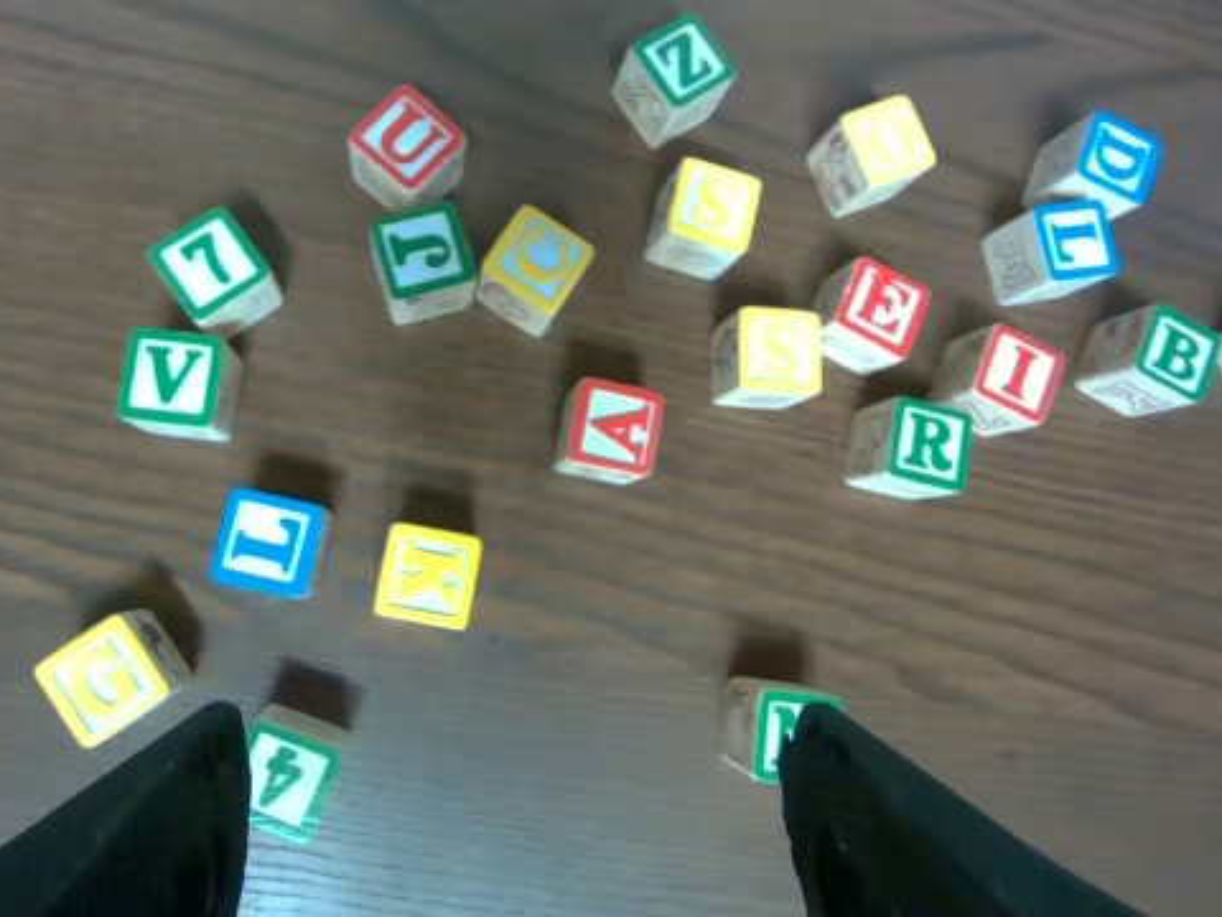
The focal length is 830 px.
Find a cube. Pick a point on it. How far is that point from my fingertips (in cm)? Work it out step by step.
Where the fingertips would meet: at (501, 752), depth ≈ 9.5 cm
Cube: at (1146, 368), depth ≈ 30.7 cm
Ahead = object depth - fingertip depth = 30.7 - 9.5 = 21.2 cm
Right of the fingertips ≈ 24.0 cm
Down from the fingertips ≈ -6.8 cm
Distance = sqrt(ahead^2 + right^2 + down^2) = sqrt(21.2^2 + 24.0^2 + (-6.8)^2) = 32.7 cm
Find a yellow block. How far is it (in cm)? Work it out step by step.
Location: (434, 559)
Edge pixels: (419, 624), (438, 531)
Size in pixels = sqrt((438 - 419)^2 + (624 - 531)^2) = 95 px
Physical size ≈ 3.0 cm
Distance from the camera = focal length * physical size / size in pixels = 830 * 3.0 / 95 = 26.2 cm
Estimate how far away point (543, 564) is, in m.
0.301
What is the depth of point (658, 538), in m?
0.308
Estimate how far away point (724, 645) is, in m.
0.305
